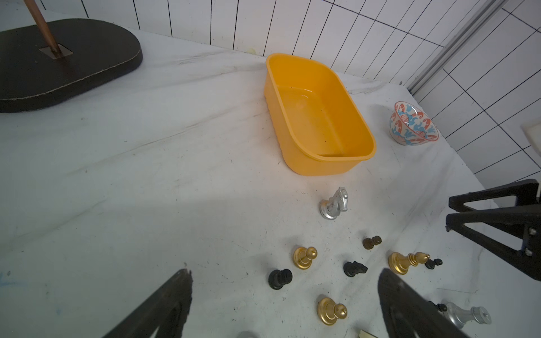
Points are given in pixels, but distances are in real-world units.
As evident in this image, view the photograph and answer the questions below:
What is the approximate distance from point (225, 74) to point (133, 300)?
359 mm

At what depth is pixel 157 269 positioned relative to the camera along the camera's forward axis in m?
0.19

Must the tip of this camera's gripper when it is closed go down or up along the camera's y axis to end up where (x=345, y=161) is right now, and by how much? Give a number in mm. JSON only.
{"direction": "up", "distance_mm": 61}

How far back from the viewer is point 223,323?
189 mm

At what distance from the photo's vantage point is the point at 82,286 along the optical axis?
6.67 inches

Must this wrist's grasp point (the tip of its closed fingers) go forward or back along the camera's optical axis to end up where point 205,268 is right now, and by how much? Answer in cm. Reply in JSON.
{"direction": "forward", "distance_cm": 11.2}

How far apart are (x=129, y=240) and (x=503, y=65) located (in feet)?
2.94

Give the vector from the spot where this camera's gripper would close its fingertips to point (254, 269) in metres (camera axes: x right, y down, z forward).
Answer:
(-0.030, 0.059, 0.128)

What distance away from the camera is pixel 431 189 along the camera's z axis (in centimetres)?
41.9

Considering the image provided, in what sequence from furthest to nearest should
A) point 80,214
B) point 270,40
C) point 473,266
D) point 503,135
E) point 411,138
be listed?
point 503,135
point 270,40
point 411,138
point 473,266
point 80,214

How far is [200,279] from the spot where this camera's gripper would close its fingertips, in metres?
0.15

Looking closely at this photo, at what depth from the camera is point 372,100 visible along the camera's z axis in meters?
0.54

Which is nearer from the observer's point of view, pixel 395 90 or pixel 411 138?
pixel 411 138

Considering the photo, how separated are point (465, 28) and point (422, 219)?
1.975 ft

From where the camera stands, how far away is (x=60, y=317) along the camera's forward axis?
15.7 centimetres

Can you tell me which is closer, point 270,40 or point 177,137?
point 177,137

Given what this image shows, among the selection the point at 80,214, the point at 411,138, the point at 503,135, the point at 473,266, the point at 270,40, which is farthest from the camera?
the point at 503,135

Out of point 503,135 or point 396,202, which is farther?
point 503,135

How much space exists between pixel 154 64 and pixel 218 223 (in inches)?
11.47

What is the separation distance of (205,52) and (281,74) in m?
0.16

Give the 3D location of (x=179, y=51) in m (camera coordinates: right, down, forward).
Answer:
(-0.196, -0.214, 0.369)

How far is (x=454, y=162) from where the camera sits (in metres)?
0.52

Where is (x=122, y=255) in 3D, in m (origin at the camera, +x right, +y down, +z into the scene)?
(-0.157, 0.080, 0.189)

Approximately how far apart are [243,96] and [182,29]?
0.668ft

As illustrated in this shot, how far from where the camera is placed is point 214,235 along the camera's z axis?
22.7cm

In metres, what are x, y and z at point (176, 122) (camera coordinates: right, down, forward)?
(-0.156, -0.067, 0.288)

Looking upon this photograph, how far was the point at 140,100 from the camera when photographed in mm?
286
